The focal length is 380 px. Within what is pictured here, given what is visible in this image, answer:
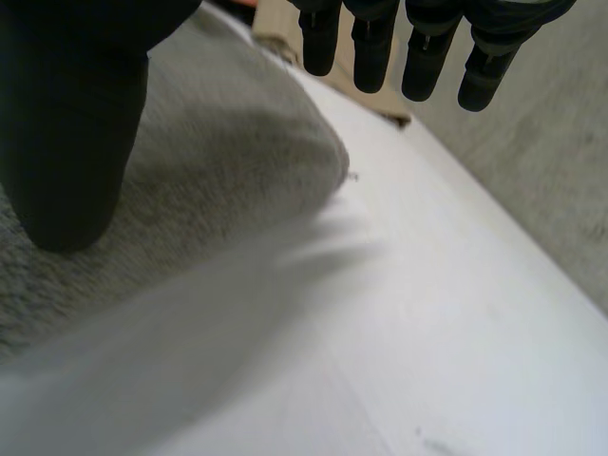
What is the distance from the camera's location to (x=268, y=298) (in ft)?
0.62

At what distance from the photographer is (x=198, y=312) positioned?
165 millimetres

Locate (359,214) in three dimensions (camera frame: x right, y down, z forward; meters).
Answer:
(0.046, -0.008, 0.295)

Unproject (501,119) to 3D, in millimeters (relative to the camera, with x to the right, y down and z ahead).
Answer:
(330, -174, 611)

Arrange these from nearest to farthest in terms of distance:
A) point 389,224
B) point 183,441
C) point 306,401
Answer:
1. point 183,441
2. point 306,401
3. point 389,224

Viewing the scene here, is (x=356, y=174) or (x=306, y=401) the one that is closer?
(x=306, y=401)

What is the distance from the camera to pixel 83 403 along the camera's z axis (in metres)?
0.12

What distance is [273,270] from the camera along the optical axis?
0.668ft

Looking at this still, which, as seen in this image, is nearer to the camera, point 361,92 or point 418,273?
point 418,273

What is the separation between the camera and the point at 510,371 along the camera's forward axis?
0.879 ft

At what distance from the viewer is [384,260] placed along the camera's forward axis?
0.27 m

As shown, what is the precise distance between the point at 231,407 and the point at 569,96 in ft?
2.11

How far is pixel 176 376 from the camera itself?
5.63 inches

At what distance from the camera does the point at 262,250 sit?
20.9 centimetres

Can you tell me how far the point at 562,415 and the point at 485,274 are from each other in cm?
13.3

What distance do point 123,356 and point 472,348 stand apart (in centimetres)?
22.5

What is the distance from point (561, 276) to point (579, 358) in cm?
22.8

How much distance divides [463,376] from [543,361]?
0.428ft

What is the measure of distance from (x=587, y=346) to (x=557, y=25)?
18.12 inches

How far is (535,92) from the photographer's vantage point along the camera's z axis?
577 millimetres

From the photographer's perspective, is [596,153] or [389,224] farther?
[596,153]

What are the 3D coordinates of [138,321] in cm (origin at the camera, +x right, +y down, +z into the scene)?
(-6.6, 3.9, 15.1)

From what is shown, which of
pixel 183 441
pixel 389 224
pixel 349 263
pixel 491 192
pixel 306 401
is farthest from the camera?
pixel 491 192
